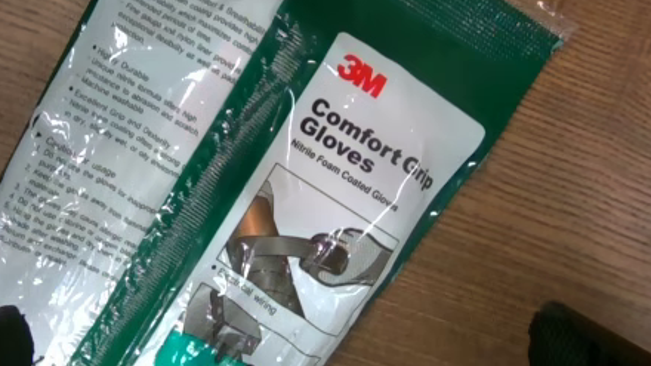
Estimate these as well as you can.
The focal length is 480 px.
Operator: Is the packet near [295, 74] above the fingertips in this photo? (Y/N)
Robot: Y
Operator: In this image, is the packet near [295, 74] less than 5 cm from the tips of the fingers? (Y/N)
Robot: N
